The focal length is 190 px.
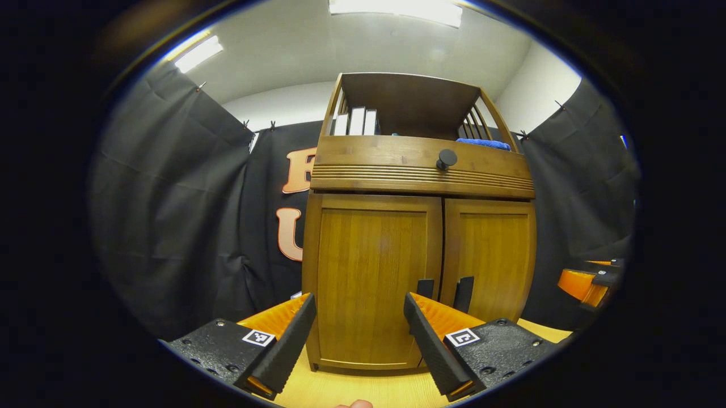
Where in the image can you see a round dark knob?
(446,158)

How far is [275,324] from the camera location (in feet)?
0.23

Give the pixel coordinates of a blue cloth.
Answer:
[485,143]

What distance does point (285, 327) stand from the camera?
0.07 m

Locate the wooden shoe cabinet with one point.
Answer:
(422,173)
